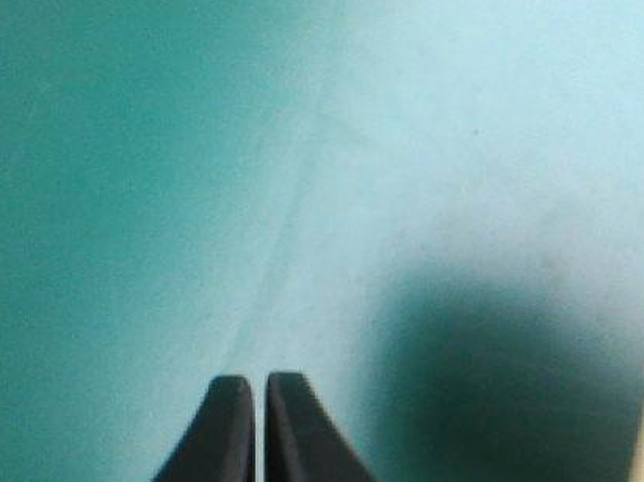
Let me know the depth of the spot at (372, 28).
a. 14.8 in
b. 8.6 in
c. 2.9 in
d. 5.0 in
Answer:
a.
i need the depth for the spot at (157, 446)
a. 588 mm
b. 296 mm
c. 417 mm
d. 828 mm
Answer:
b.
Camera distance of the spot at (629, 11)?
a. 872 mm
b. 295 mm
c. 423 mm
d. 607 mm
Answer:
c.
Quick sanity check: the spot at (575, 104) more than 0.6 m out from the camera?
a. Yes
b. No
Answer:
b.
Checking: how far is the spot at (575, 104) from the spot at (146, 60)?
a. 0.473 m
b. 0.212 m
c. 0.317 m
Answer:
b.
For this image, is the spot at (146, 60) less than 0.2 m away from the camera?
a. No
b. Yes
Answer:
a.
